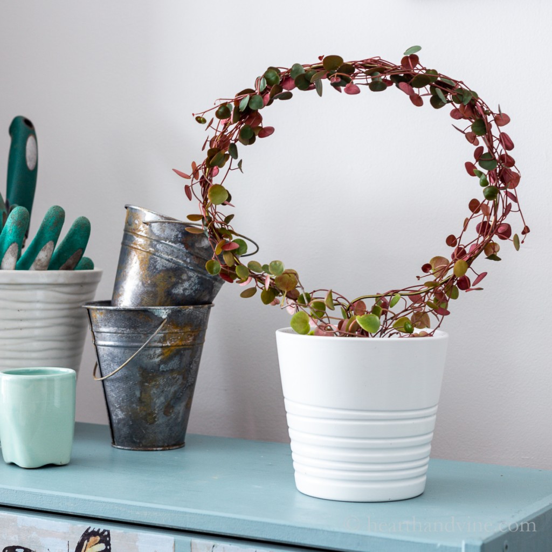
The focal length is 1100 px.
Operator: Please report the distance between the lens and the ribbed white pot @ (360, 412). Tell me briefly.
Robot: In camera coordinates, the ribbed white pot @ (360, 412) has a depth of 772 millimetres.
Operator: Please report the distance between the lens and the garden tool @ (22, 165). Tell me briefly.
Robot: In camera coordinates, the garden tool @ (22, 165) has a depth of 1051 millimetres.
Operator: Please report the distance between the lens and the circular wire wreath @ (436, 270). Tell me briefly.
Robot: In camera coordinates, the circular wire wreath @ (436, 270) has a depth of 848 millimetres.
